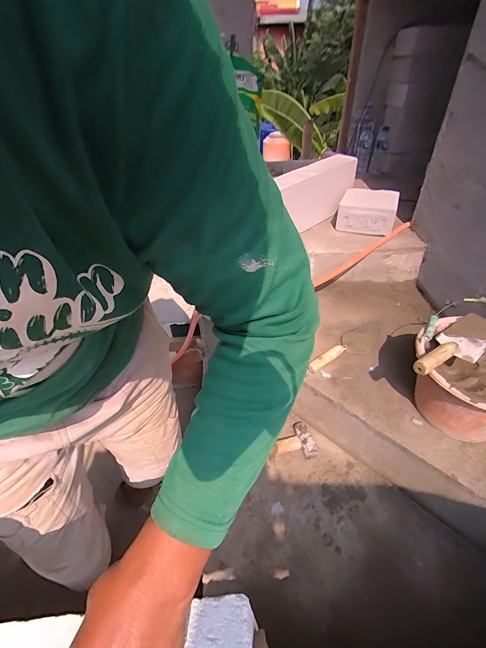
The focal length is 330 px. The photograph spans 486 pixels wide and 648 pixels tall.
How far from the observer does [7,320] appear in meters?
0.194

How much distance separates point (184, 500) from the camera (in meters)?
0.248

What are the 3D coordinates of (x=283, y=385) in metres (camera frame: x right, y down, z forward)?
(0.033, 0.051, 0.270)

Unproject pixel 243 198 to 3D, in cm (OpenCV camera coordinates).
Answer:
(0.1, -8.0, 20.9)

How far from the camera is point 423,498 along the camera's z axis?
2.637 feet

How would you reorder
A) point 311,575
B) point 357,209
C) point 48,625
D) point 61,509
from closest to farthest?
1. point 48,625
2. point 61,509
3. point 311,575
4. point 357,209

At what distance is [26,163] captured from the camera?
148 millimetres

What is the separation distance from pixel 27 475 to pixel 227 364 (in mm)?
417

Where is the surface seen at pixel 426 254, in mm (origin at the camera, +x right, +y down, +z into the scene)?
(626, -239, 1116)

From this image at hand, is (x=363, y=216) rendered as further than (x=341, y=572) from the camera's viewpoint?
Yes

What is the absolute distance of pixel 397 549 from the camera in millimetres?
758

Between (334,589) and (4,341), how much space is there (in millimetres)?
825

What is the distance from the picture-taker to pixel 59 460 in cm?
52.6

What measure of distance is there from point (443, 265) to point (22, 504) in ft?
3.949

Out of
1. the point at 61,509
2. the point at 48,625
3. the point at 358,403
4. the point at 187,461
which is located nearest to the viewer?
the point at 187,461

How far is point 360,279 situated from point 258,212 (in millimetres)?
1103

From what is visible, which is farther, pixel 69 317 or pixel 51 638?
pixel 51 638

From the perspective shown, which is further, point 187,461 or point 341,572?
point 341,572

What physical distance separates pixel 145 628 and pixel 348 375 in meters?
0.817

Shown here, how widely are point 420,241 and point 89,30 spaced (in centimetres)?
122.2

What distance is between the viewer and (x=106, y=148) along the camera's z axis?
0.159m

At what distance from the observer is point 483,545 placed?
0.711 metres

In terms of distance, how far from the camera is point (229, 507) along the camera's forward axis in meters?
0.259
